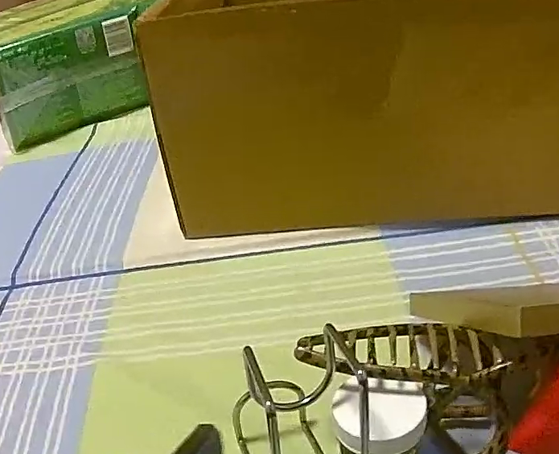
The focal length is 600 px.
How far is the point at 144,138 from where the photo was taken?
1.551 feet

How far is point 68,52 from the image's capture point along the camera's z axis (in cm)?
47.2

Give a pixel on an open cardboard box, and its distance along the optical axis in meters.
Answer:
(443, 102), 0.284 meters

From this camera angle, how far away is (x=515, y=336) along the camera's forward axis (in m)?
0.167

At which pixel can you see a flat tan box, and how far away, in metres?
(556,303), 0.168 metres

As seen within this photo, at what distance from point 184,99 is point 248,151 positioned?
0.043 m

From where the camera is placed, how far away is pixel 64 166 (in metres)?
0.456

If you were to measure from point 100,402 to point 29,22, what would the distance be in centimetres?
40.6

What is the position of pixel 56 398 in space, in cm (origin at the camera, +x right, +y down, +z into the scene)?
(-10.2, 7.5, 25.0)

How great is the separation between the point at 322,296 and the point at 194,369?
72 millimetres

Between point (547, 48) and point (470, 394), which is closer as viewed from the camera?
point (470, 394)

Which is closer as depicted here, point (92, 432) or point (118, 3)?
point (92, 432)

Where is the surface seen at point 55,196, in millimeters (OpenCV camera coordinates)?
(-162, -25, 416)

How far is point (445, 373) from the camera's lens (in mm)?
185

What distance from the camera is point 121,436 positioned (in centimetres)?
22.9

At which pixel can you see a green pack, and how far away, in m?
(65, 54), 0.470 m

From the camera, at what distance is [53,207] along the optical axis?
402mm

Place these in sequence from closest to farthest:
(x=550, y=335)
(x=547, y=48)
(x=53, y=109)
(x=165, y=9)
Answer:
1. (x=550, y=335)
2. (x=547, y=48)
3. (x=165, y=9)
4. (x=53, y=109)

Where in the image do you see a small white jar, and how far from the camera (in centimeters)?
(380, 434), 17.8 centimeters

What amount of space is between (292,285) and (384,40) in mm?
127

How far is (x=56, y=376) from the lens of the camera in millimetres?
263
